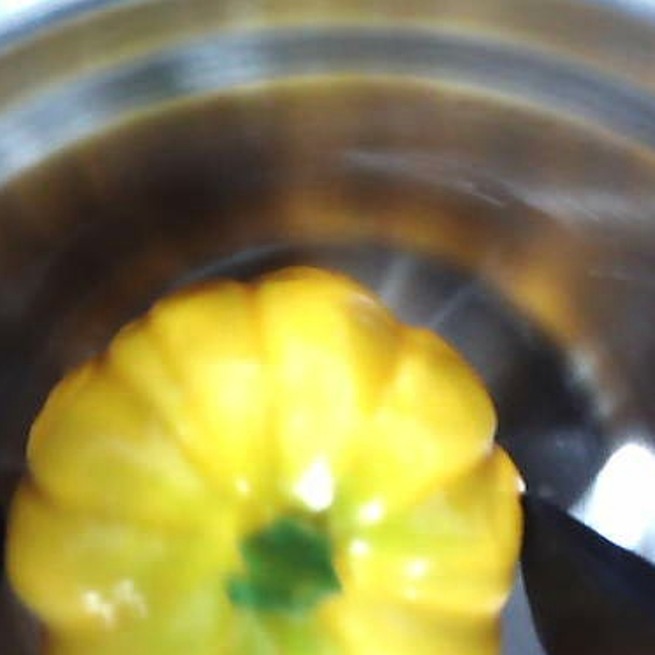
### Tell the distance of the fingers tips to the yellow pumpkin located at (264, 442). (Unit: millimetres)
Approx. 29 mm.

